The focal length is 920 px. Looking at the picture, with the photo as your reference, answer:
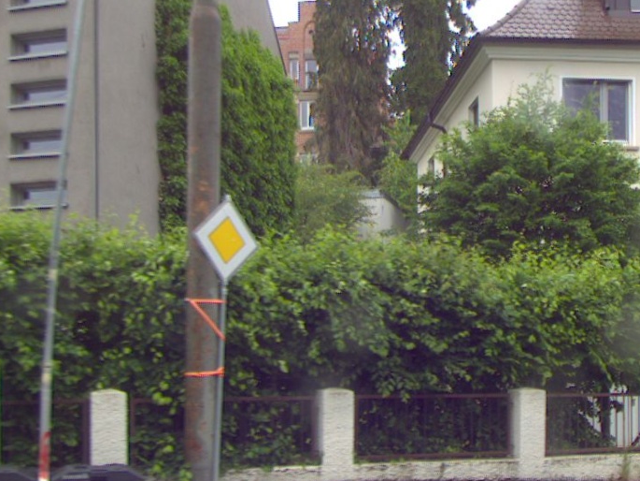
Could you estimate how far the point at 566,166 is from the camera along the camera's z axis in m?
14.5

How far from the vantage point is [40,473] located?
828 centimetres

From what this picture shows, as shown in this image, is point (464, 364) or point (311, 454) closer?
point (311, 454)

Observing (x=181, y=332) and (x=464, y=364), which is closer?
(x=181, y=332)

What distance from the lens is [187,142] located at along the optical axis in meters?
9.30

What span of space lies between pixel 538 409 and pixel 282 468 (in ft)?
10.8

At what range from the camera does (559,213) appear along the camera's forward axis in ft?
48.1

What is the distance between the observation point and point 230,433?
35.0ft

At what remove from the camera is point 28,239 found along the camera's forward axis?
9.34 meters

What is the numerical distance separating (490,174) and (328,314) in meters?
5.71

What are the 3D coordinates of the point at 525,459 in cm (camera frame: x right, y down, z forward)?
(242, 246, 1052)

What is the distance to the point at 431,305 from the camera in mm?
10434

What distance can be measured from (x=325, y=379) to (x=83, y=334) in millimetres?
2693

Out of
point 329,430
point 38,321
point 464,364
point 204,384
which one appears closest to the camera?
point 38,321

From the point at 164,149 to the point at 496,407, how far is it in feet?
31.4

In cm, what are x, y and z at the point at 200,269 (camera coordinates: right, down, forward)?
(-118, 29, 921)

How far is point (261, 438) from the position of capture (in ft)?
31.8

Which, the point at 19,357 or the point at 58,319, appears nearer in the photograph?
the point at 19,357

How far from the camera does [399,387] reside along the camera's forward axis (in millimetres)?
10409

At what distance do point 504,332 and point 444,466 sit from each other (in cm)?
166

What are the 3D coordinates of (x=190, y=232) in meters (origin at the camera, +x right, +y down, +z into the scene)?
(-1.26, -0.06, 9.11)

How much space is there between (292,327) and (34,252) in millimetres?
2760

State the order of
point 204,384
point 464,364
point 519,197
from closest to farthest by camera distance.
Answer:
point 204,384 → point 464,364 → point 519,197
